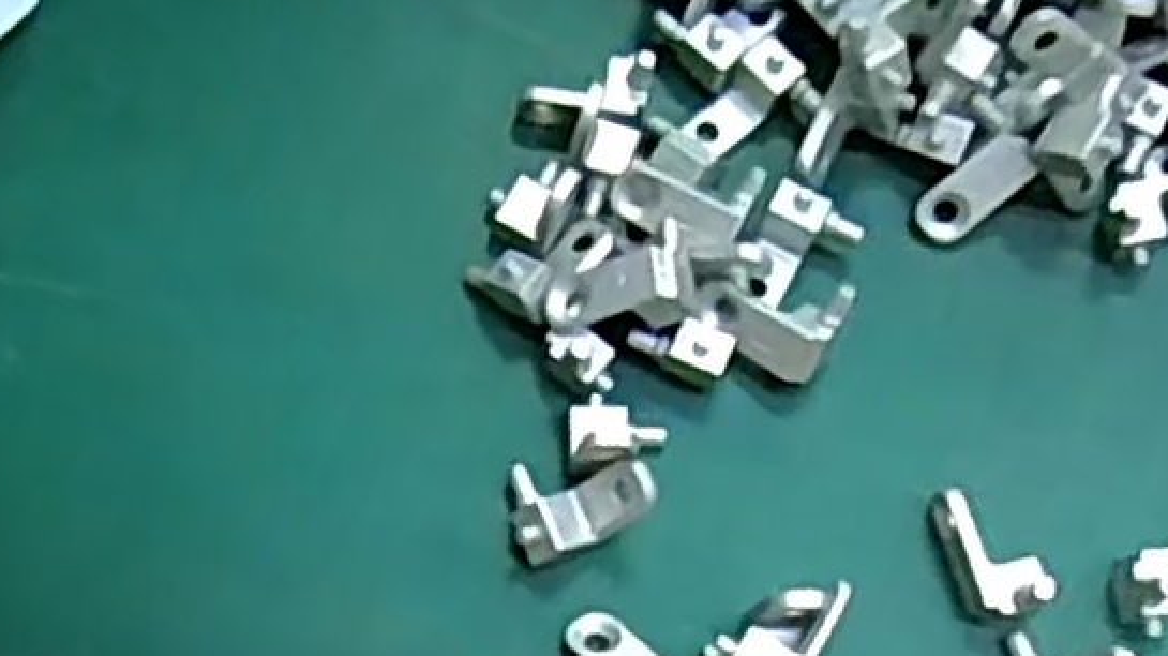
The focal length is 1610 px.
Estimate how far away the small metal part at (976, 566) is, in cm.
26.8
